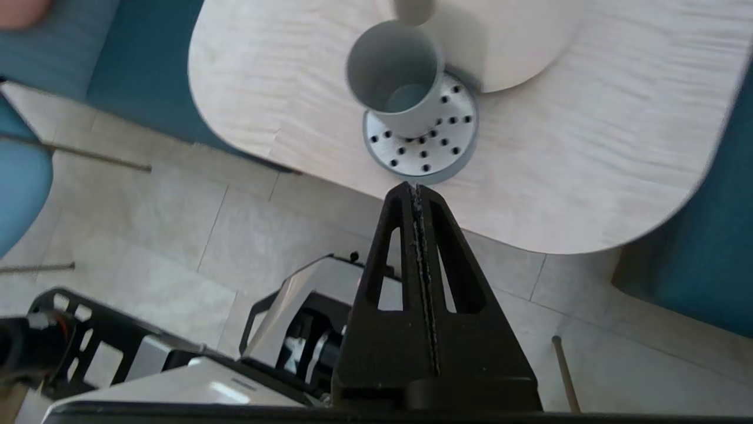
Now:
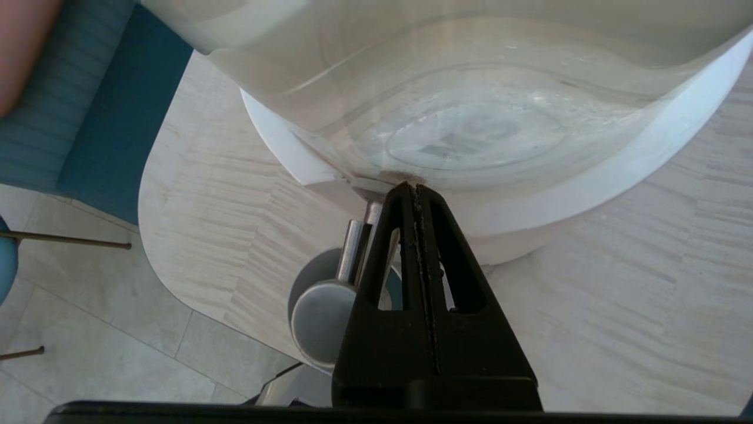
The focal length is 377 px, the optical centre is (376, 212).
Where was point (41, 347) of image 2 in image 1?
[72, 262]
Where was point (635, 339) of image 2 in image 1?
[614, 146]
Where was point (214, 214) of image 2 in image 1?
[258, 69]
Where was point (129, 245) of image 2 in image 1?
[149, 168]
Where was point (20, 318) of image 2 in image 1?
[51, 238]
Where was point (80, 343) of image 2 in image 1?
[108, 259]
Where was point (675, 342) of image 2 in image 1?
[646, 146]
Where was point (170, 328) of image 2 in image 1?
[192, 243]
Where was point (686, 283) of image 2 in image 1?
[659, 99]
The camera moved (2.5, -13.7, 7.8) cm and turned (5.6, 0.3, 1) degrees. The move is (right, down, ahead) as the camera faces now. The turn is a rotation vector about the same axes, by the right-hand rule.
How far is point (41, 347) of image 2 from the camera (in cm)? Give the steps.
Same point in image 1: (72, 262)
Lens distortion: small
With the camera's turn undone = (72, 262) rotated by (-5.6, -0.3, -1) degrees = (64, 306)
Disparity in y = 306 - 347 = -41 px
Pixels from centre = 306 - 212 = 94 px
Depth = (focal length * move down - pixels from centre * move ahead) / disparity = (377 * (-13.7) - 94 * 7.8) / (-41) = (-5164.9 - 733.2) / (-41) = -5898.1 / (-41) = 143.9 cm
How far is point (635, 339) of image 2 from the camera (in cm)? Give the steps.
Same point in image 1: (614, 146)
Lens distortion: small
With the camera's turn undone = (614, 146) rotated by (-5.6, -0.3, -1) degrees = (607, 180)
Disparity in y = 180 - 339 = -159 px
Pixels from centre = 180 - 212 = -32 px
Depth = (focal length * move down - pixels from centre * move ahead) / disparity = (377 * (-13.7) - (-32) * 7.8) / (-159) = (-5164.9 - (-249.6)) / (-159) = -4915.3 / (-159) = 30.9 cm
